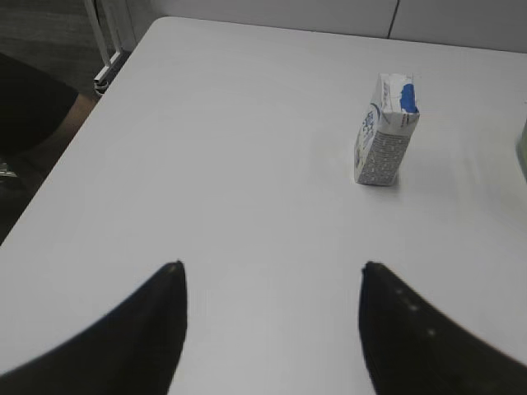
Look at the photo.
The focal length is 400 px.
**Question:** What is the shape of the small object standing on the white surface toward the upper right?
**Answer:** A tall rectangular box

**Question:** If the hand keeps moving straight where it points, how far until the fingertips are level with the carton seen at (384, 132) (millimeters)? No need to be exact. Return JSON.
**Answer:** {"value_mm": 282}

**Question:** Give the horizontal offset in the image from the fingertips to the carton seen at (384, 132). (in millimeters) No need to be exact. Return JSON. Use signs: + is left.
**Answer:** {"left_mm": -110}

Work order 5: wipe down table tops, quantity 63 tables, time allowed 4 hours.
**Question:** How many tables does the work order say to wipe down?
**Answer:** The work order says to wipe down 63 tables.

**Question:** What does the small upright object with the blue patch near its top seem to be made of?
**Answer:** It seems to be made of thin cardboard.

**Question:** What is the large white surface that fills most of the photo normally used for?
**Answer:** Setting things on

